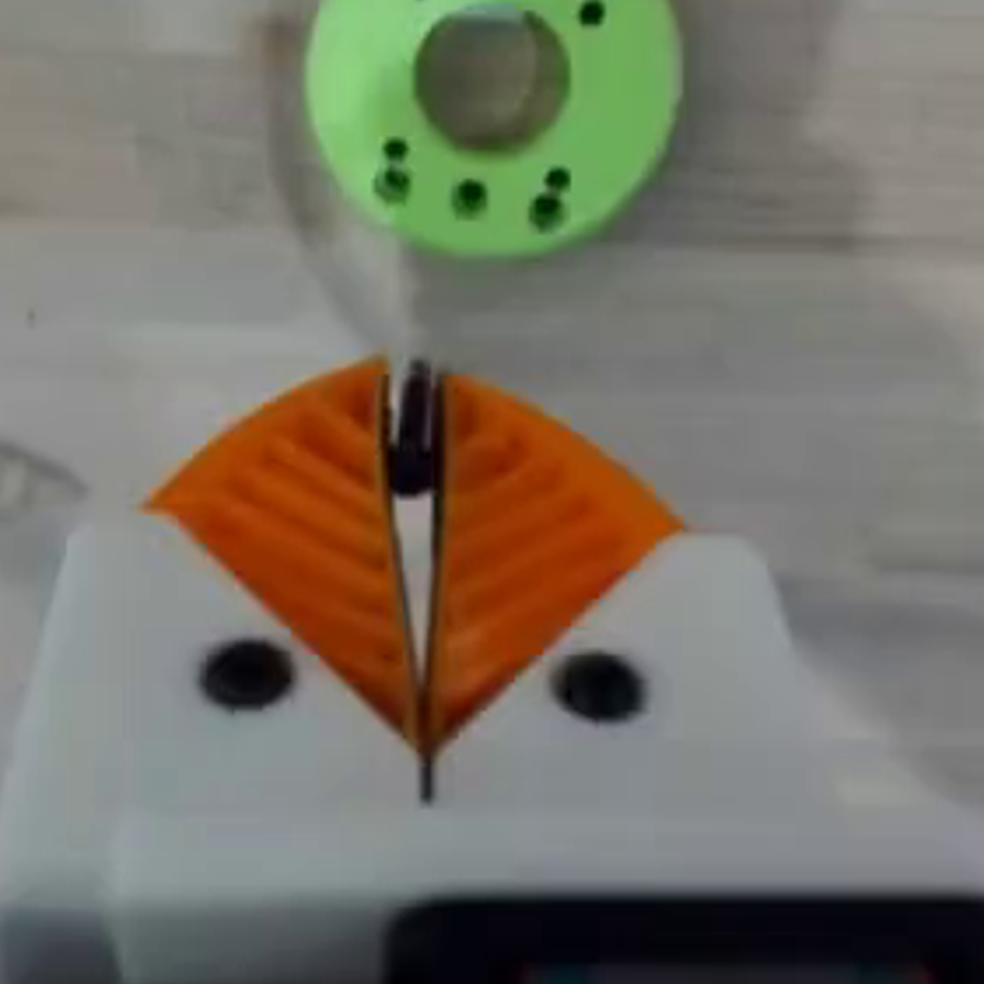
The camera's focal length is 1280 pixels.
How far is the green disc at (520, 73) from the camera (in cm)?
30.4
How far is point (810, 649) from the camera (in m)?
0.37
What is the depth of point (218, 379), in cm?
36.0
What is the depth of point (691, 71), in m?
0.32
